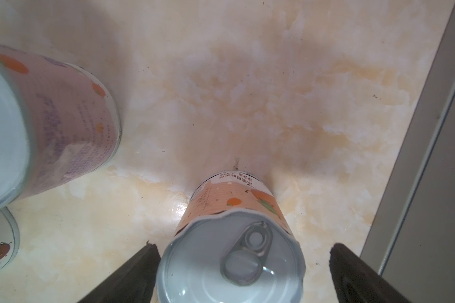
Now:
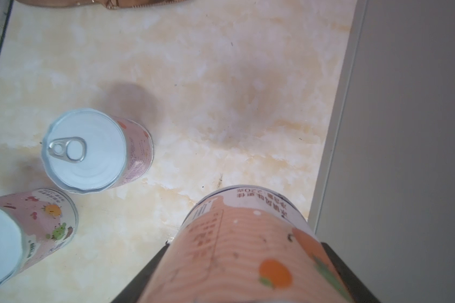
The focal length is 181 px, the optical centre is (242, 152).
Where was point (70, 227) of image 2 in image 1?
[1, 244]
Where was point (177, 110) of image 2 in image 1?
[155, 44]
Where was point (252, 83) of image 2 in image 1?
out of view
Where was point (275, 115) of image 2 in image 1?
[334, 52]
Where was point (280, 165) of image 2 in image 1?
[336, 142]
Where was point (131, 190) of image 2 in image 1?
[92, 184]
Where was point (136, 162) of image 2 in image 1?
[73, 146]
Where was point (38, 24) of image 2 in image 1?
out of view
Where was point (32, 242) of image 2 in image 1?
out of view
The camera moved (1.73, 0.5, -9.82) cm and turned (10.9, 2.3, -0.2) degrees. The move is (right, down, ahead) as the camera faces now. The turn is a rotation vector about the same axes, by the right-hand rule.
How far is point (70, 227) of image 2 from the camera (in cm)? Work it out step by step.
Match in image 1: (1, 244)
Lens distortion: small, but non-square pixels can throw off triangulation
Estimated depth ≈ 21.2 cm
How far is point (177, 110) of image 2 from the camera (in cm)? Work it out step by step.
Match in image 1: (155, 44)
Lens distortion: small, but non-square pixels can throw off triangulation
Estimated depth ≈ 23.2 cm
